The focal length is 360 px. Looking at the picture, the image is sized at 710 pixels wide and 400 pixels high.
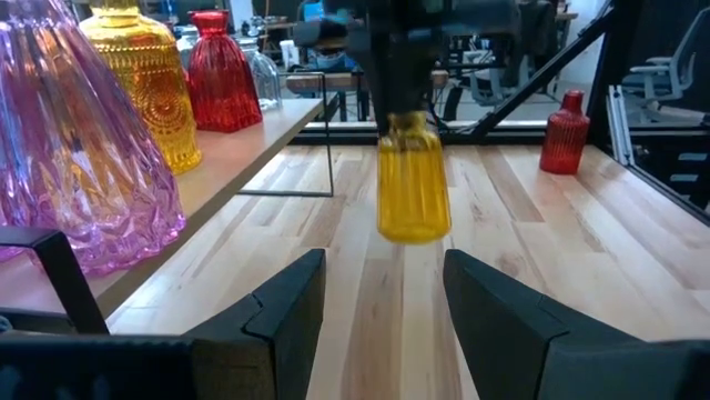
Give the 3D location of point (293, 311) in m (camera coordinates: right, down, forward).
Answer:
(-0.012, 0.021, 0.069)

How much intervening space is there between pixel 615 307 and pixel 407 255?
199 millimetres

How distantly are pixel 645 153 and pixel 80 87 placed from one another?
86.3 cm

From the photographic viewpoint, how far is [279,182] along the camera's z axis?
611 mm

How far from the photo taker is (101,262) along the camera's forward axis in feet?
0.50

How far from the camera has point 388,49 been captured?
11.02 inches

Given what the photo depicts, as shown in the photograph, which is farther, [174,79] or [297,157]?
[297,157]

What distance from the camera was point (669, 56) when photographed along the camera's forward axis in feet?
10.28

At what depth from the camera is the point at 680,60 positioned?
3.04 m

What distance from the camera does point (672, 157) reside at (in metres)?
0.68

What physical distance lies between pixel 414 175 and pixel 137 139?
0.20 m

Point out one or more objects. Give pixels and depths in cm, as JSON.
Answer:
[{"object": "red fluted vase", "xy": [222, 76], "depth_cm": 34.7}, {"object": "hanging vase", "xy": [413, 185], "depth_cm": 30.1}, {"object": "pink vase", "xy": [78, 156], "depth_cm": 14.3}]

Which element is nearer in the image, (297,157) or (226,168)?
(226,168)

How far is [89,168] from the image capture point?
5.73 inches

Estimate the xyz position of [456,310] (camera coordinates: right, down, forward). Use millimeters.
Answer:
(26, 29, 96)

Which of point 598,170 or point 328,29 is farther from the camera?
point 598,170

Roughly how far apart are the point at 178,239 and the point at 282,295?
0.14 meters

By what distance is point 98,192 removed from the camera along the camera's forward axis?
148mm
